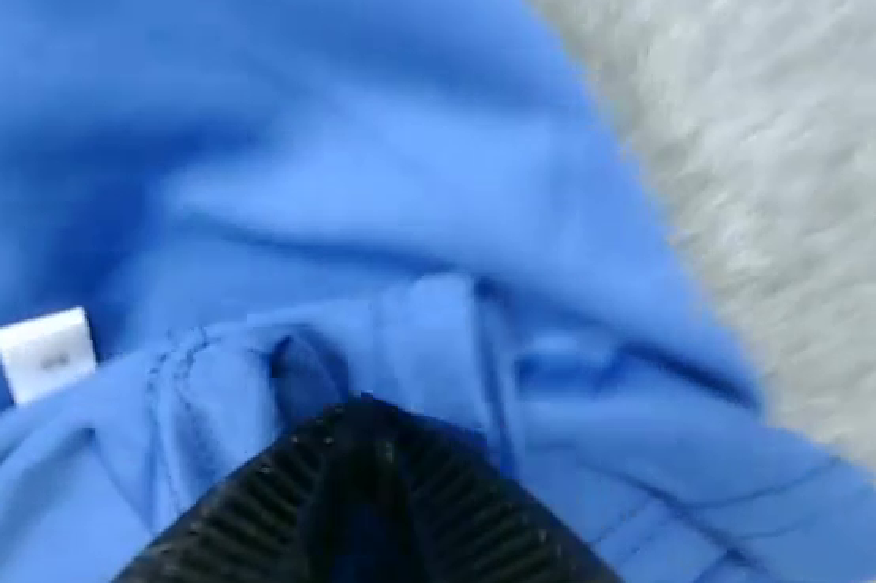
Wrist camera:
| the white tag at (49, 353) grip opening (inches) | 0.7 |
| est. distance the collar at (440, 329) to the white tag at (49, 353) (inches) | 2.9 |
